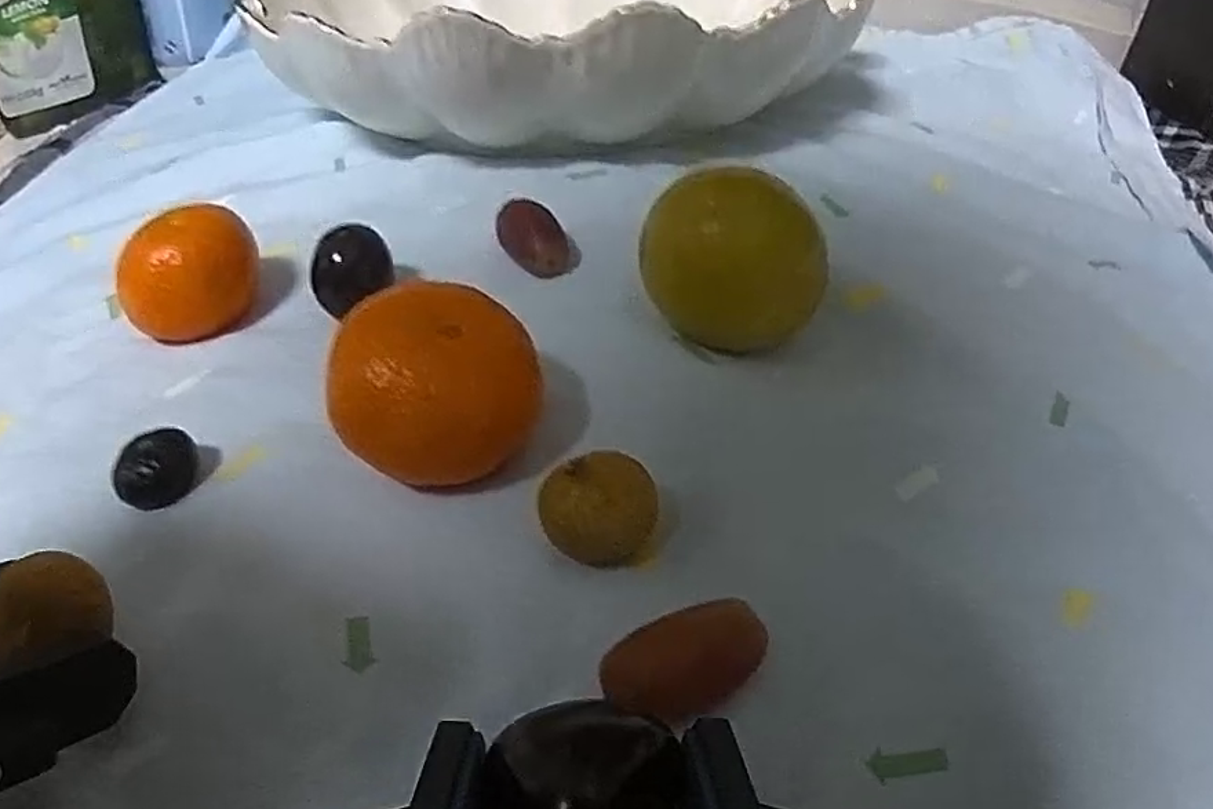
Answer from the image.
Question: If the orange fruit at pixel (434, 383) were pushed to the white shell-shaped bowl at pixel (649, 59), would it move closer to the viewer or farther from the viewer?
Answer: farther

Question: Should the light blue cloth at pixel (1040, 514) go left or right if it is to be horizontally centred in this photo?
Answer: left

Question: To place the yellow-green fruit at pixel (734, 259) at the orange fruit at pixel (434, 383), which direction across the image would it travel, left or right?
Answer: left

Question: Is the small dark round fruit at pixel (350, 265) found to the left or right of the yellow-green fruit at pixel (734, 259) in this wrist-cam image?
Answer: left

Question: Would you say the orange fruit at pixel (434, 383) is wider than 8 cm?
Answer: nope

